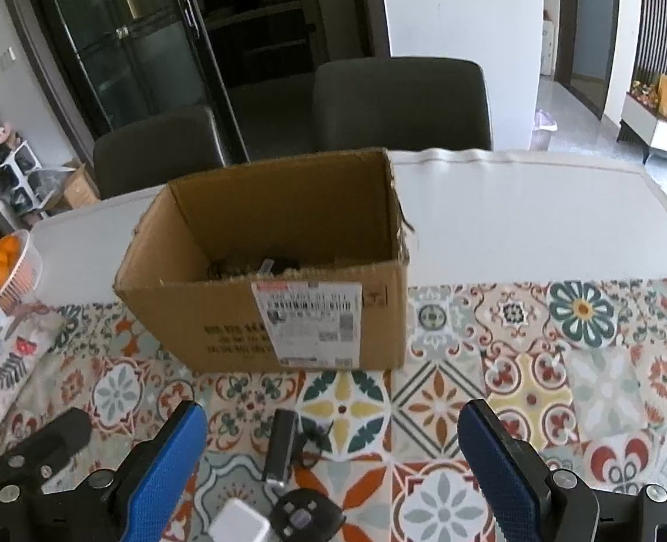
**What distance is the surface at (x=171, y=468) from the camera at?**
8.0 cm

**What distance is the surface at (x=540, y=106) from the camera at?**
227.0 cm

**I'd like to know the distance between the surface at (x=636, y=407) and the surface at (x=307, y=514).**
34.0 cm

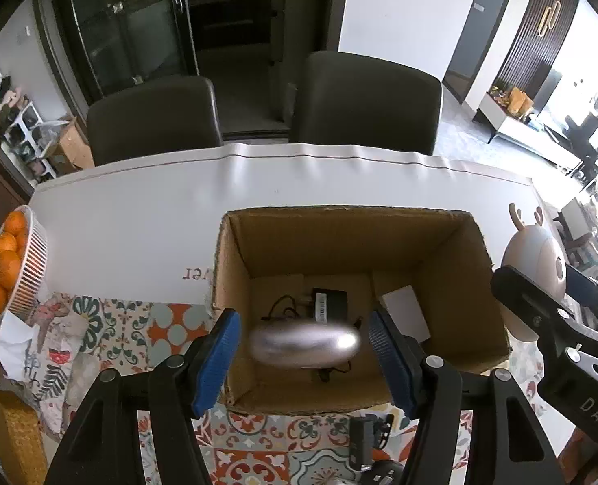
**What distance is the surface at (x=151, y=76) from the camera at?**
100.7 cm

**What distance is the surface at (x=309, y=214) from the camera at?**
19.7 cm

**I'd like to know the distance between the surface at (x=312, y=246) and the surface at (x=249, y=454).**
26.6 cm

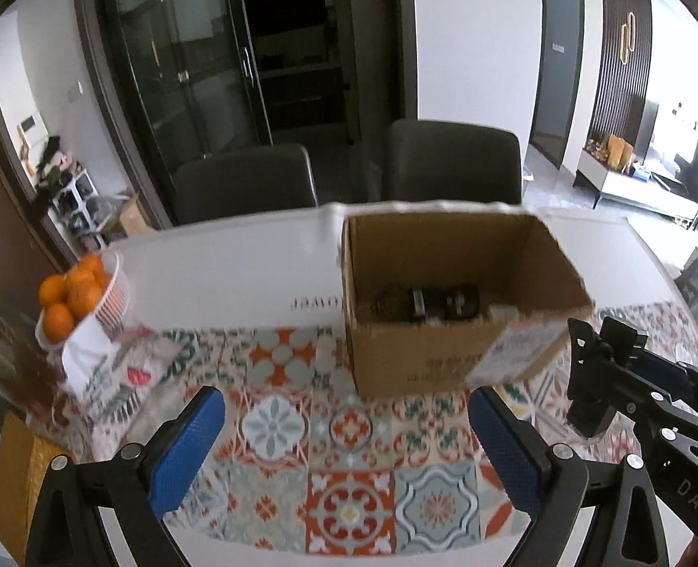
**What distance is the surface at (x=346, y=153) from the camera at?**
250.0 cm

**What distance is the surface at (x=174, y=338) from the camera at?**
41.8 cm

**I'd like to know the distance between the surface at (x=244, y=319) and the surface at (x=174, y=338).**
12.7 cm

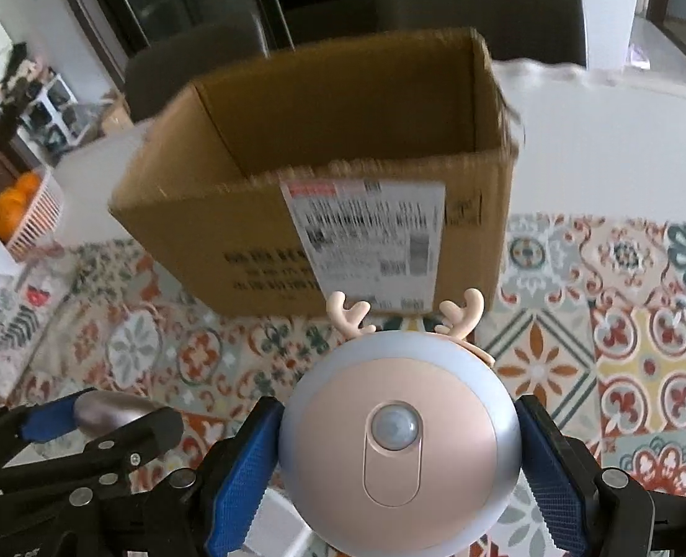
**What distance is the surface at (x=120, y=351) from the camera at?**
34.9 cm

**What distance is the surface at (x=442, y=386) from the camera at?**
9.1 cm

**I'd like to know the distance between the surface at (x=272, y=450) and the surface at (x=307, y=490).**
1.5 cm

